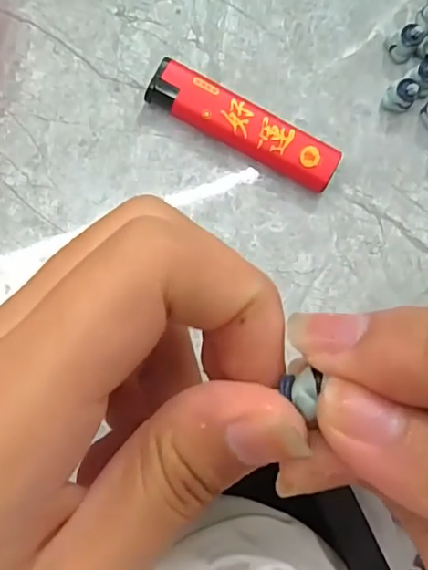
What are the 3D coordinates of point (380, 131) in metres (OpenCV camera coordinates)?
(0.068, -0.063, 0.216)

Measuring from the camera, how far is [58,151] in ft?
0.665

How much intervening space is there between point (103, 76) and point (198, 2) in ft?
0.164

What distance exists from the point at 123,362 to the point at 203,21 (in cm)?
17.7

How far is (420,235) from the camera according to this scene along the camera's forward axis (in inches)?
8.50

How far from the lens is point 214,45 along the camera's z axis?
21.2cm

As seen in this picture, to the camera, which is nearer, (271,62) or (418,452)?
(418,452)

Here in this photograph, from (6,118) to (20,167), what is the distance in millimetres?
20

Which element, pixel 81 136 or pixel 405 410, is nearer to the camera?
pixel 405 410

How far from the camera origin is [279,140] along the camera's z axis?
0.660ft

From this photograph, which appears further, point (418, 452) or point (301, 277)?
point (301, 277)

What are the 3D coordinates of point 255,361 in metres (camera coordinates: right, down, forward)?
(0.008, 0.014, 0.096)

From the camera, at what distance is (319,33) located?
216 mm

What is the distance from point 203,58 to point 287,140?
0.049 metres

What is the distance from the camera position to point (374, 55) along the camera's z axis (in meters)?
0.218

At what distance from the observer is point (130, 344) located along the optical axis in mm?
82

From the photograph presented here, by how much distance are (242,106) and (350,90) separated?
0.049 m

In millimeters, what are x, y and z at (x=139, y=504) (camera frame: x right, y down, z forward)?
(-13, 38, 93)

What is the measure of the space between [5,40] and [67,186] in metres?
0.063

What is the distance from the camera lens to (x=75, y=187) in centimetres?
20.3

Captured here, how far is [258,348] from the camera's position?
0.095 m
